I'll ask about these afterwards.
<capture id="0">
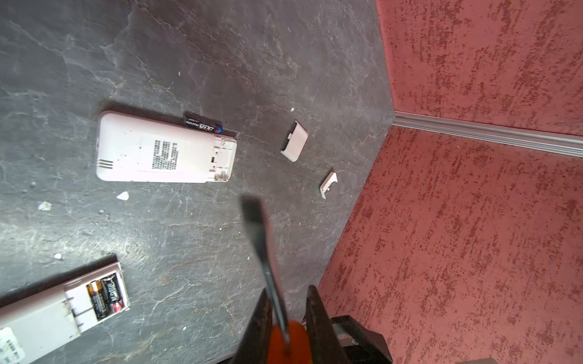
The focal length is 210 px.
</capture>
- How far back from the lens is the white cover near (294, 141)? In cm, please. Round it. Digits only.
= 35
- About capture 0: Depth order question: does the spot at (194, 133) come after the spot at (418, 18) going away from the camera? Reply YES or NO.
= NO
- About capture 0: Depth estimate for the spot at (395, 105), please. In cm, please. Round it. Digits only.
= 72
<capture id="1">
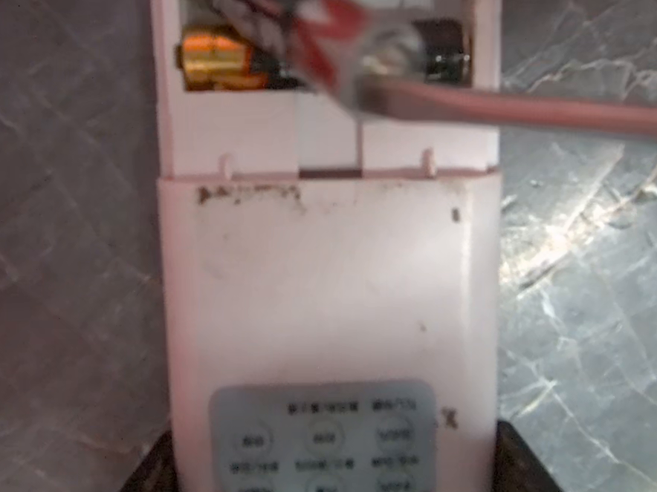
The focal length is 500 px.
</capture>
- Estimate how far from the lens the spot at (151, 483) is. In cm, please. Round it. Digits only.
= 8
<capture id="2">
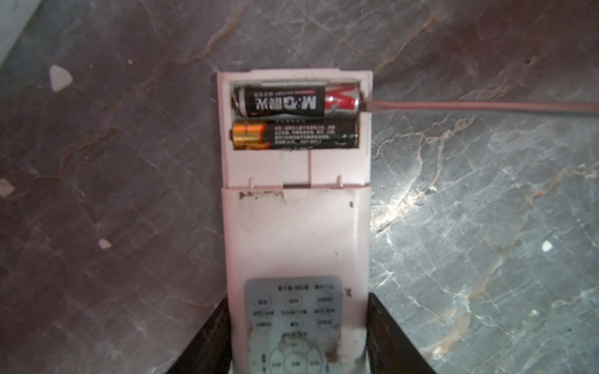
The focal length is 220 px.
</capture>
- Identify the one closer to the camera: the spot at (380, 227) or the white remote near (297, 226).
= white remote near (297, 226)
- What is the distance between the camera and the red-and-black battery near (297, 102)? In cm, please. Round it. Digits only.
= 7
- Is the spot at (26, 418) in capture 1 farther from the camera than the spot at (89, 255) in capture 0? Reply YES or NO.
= NO
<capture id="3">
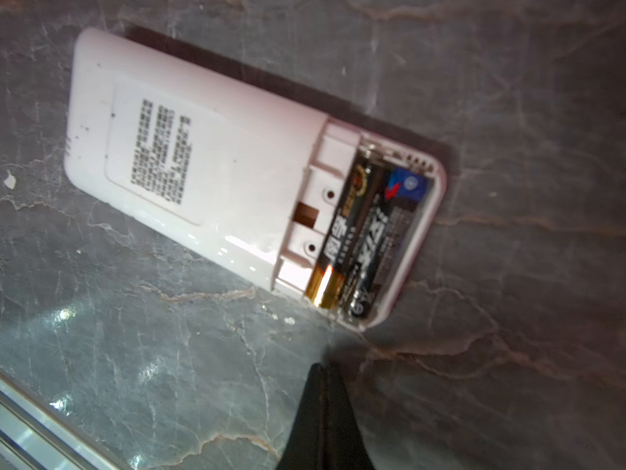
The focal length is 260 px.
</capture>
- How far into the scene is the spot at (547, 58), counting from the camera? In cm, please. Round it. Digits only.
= 6
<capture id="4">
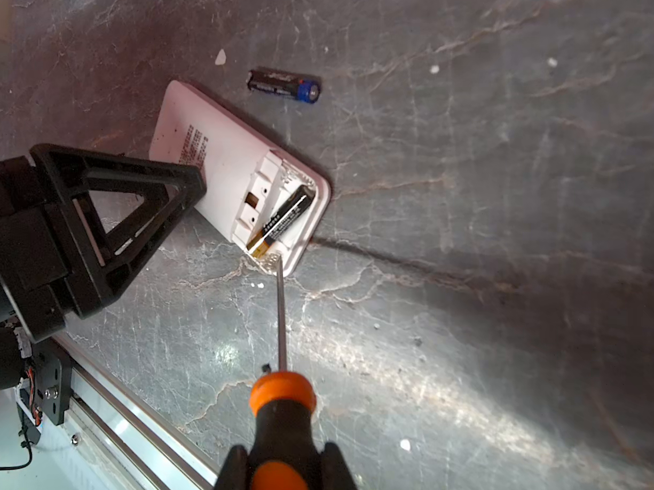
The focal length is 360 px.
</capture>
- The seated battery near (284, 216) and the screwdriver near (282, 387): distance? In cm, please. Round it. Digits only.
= 10
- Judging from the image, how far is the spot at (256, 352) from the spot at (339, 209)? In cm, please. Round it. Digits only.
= 9
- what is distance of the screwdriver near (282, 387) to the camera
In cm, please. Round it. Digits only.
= 9
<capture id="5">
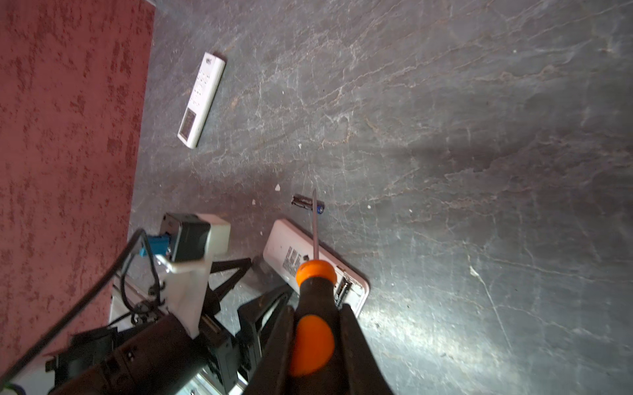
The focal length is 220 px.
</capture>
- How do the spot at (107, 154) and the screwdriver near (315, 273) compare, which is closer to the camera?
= screwdriver near (315, 273)
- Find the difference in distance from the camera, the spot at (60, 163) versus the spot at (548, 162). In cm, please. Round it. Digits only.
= 36
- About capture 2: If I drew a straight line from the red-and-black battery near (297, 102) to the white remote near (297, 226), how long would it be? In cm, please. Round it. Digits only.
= 4
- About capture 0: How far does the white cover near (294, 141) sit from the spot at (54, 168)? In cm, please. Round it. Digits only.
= 27
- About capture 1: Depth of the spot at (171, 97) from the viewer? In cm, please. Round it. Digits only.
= 7
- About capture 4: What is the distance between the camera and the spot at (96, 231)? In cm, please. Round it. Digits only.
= 15
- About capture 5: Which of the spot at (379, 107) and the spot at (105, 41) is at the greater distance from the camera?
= spot at (105, 41)
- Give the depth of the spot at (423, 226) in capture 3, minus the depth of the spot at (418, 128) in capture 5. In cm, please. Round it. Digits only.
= -13
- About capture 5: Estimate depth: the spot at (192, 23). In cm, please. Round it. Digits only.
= 47
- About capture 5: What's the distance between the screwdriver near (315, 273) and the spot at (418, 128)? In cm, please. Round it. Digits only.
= 17
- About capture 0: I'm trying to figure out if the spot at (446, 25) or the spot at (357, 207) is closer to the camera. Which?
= spot at (446, 25)
